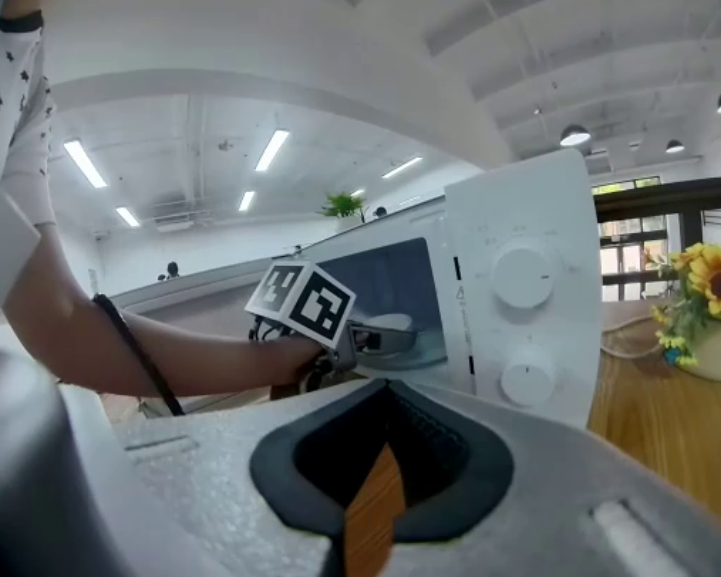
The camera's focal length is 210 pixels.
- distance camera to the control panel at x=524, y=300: 106 millimetres
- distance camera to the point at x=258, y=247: 5868 millimetres
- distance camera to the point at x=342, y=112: 1457 millimetres
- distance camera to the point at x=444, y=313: 211 millimetres
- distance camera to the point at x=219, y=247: 5449 millimetres
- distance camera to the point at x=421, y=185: 5090 millimetres
